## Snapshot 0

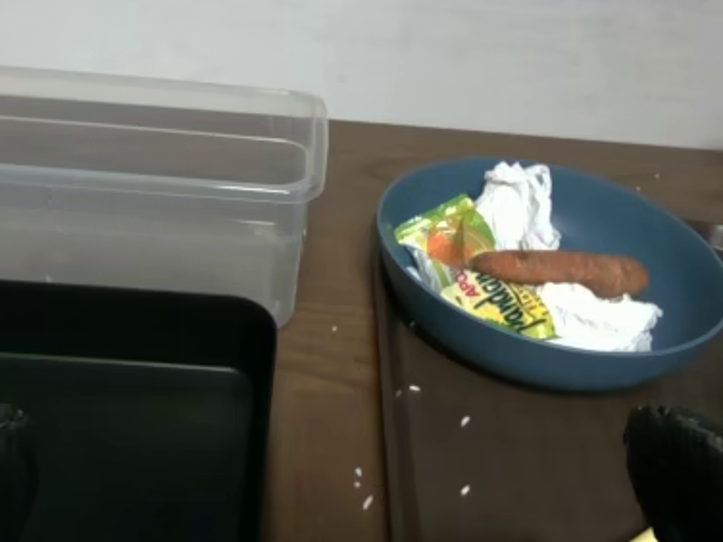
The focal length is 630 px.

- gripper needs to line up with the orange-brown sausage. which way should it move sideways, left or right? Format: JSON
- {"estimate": "right"}
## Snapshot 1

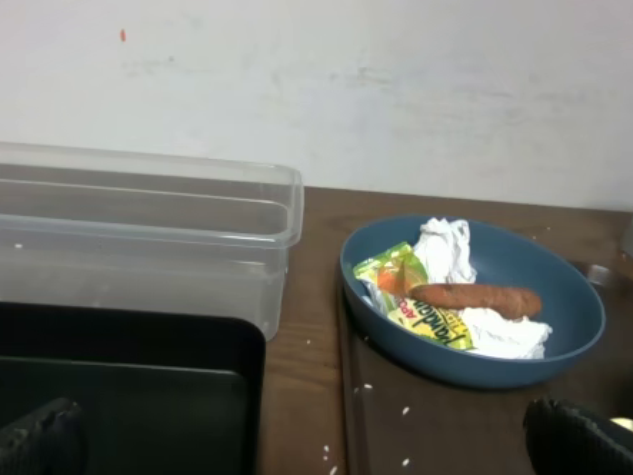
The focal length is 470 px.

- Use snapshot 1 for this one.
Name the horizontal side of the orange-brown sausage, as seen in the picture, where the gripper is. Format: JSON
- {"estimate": "left"}
